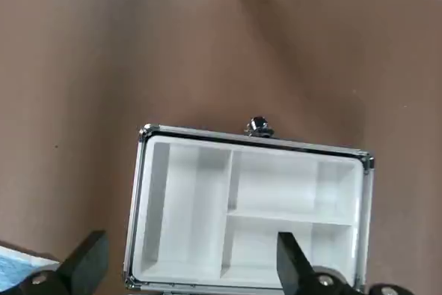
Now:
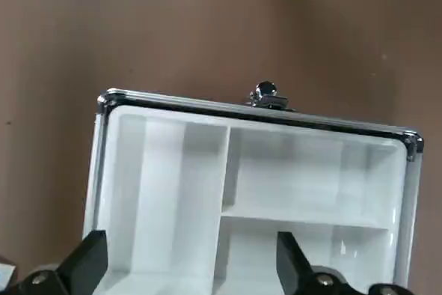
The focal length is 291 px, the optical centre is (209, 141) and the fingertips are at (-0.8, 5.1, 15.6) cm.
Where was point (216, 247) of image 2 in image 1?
[223, 239]
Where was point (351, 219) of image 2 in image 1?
[326, 218]
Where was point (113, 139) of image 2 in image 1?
[149, 160]
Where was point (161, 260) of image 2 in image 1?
[181, 250]
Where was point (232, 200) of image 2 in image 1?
[235, 204]
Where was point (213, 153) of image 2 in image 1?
[220, 169]
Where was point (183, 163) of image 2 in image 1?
[197, 176]
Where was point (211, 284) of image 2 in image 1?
[220, 268]
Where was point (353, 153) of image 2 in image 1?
[324, 169]
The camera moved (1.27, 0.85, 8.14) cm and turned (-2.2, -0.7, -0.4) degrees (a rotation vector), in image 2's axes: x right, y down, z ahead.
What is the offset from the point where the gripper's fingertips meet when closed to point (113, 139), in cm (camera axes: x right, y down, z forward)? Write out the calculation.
Same point in image 1: (149, 160)
Lens distortion: small
Corrected for the turn = (149, 160) rotated by (2.2, 0.7, 0.4) degrees = (153, 148)
Disparity in x = 153 − 113 = 40 px
Pixels from centre = 153 − 209 = -56 px
Depth = (focal length × move right − pixels from centre × move ahead) / disparity = (291 × 1.27 − (-56) × 8.14) / 40 = (369.57 − (-455.84)) / 40 = 825.41 / 40 = 20.6 cm
Right of the camera = (x − centre x) × depth / focal length = (113 − 209) × 20.6 / 291 = -6.8 cm
Down from the camera = (y − centre y) × depth / focal length = (139 − 141) × 20.6 / 291 = -0.1 cm
Offset = (right, down, depth) − fingertips = (-6.8, -0.1, 20.6) − (-0.8, 5.1, 15.6) = (-6.0, -5.2, 5.0) cm
Between the fingers? no
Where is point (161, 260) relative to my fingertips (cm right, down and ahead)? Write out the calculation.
Same point in image 1: (181, 250)
Lens distortion: small
Corrected for the turn = (181, 250) rotated by (2.2, 0.7, 0.4) degrees = (184, 237)
Disparity in x = 184 − 161 = 23 px
Pixels from centre = 184 − 209 = -25 px
Depth = (focal length × move right − pixels from centre × move ahead) / disparity = (291 × 1.27 − (-25) × 8.14) / 23 = (369.57 − (-203.5)) / 23 = 573.07 / 23 = 24.9 cm
Right of the camera = (x − centre x) × depth / focal length = (161 − 209) × 24.9 / 291 = -4.1 cm
Down from the camera = (y − centre y) × depth / focal length = (260 − 141) × 24.9 / 291 = 10.2 cm
Offset = (right, down, depth) − fingertips = (-4.1, 10.2, 24.9) − (-0.8, 5.1, 15.6) = (-3.3, 5.1, 9.3) cm
Between the fingers? no
